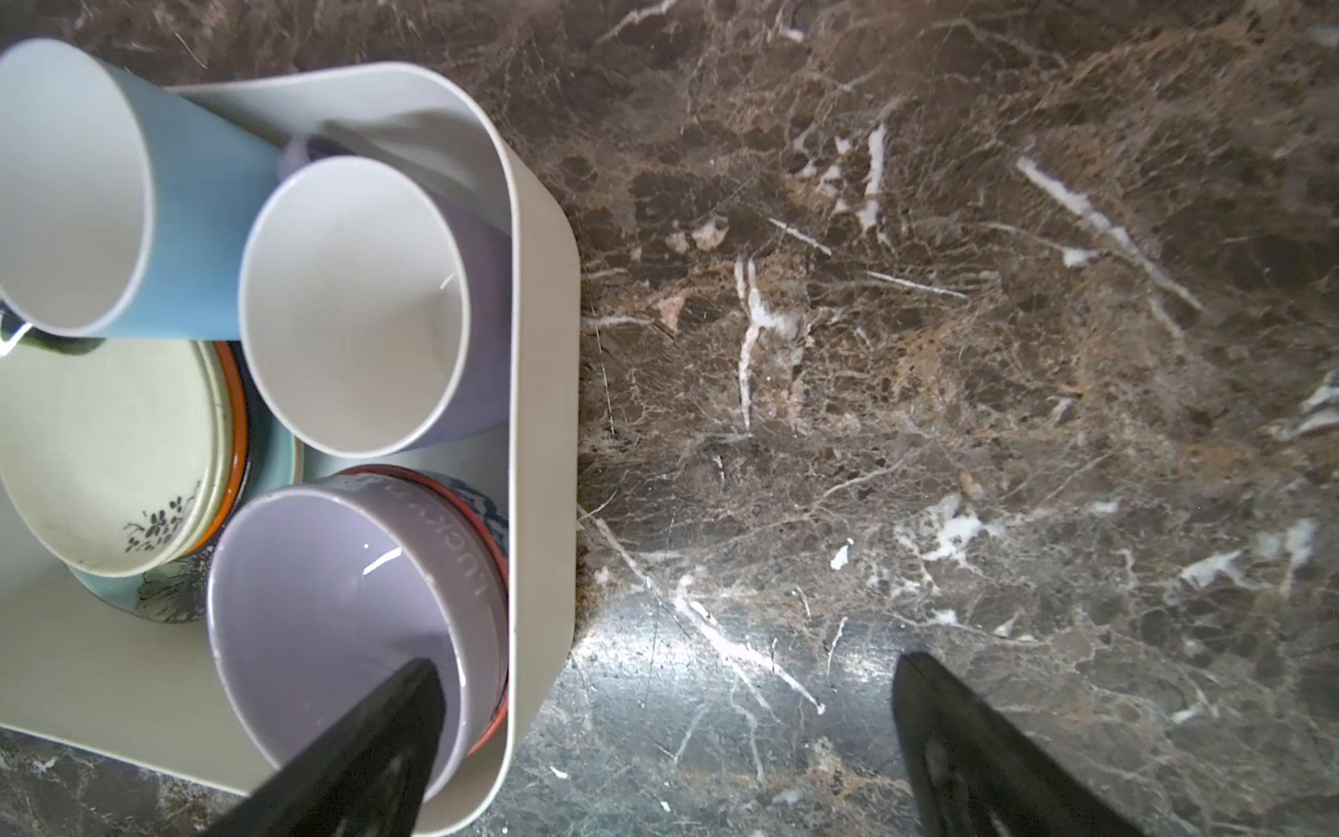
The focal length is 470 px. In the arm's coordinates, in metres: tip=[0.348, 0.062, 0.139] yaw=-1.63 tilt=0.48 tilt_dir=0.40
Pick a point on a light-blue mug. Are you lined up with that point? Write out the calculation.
Light-blue mug: at (137, 184)
Going straight down, the gripper lands at: (725, 517)
Gap right in the picture ≈ -0.166 m
Gap up in the picture ≈ 0.114 m
Picture right, in the arm's axes = (cos(yaw), sin(yaw)) = (cos(-1.63), sin(-1.63)) = (-0.059, -0.998)
Picture up, in the arm's axes = (-sin(yaw), cos(yaw)) = (0.998, -0.059)
Move = gap right · picture right + gap up · picture up = -0.166 · (-0.059, -0.998) + 0.114 · (0.998, -0.059) = (0.124, 0.159) m
Goal = tip + move = (0.348, 0.062) + (0.124, 0.159) = (0.472, 0.221) m
Distance to move = √(0.124² + 0.159²) = 0.202 m
Lined up (within 0.02 m)? 0.202 ≥ 0.02, so no
